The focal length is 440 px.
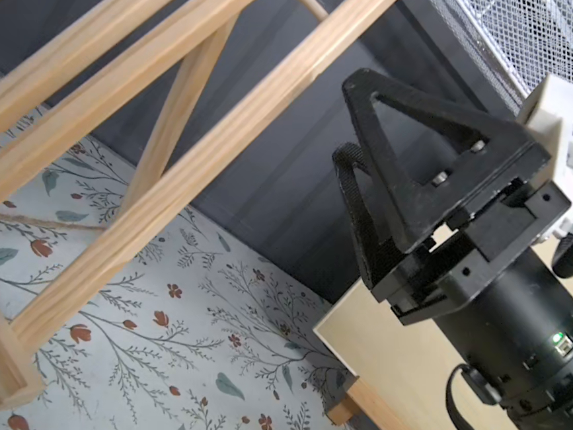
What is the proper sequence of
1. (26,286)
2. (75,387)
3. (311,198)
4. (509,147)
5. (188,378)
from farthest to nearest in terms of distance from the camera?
1. (311,198)
2. (188,378)
3. (26,286)
4. (75,387)
5. (509,147)

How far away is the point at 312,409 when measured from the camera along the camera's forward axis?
0.457 meters

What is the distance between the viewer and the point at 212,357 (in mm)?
411

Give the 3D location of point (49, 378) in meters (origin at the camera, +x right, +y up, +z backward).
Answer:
(-0.149, -0.098, -0.302)

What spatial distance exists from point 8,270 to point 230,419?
0.197 metres

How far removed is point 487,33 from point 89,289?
36.9cm

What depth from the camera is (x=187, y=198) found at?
0.224 meters

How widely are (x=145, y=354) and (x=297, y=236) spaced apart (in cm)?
31.2

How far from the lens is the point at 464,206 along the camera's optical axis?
6.34 inches

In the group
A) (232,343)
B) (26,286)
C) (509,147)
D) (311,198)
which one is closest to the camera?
(509,147)

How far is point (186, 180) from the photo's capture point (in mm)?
221

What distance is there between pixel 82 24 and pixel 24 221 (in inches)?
7.39

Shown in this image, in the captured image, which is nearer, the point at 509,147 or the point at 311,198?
the point at 509,147

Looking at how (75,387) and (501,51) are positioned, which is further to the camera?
(501,51)

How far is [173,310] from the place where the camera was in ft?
1.369

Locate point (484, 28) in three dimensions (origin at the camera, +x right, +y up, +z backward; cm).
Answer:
(17.8, 15.6, -38.0)

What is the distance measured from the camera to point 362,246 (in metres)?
0.201

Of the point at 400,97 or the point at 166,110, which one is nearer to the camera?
the point at 400,97

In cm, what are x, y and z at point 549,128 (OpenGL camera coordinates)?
(13.0, 4.0, -20.6)

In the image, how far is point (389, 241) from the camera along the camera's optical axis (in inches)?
7.86

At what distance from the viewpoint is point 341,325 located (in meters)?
0.447

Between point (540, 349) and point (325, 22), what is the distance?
172mm

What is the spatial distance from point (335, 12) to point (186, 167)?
10.4 cm
